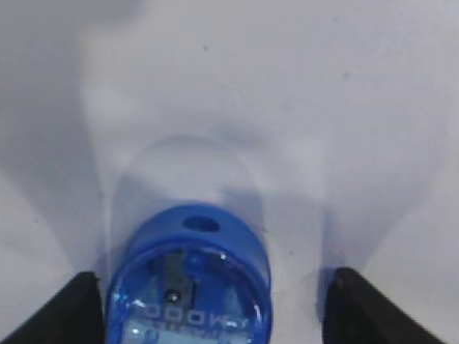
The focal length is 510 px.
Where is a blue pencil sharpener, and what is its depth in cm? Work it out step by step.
Position in the image: (190, 301)
Edge pixels: (108, 289), (271, 302)
Size in the image = sqrt((271 - 108)^2 + (302 - 289)^2) = 164 px
True size: about 3.5 cm
Distance from the camera = focal length * true size / size in the image = 510 * 3.5 / 164 = 10.9 cm
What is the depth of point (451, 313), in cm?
12.2
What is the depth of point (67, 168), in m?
0.117
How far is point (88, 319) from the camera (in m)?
0.106
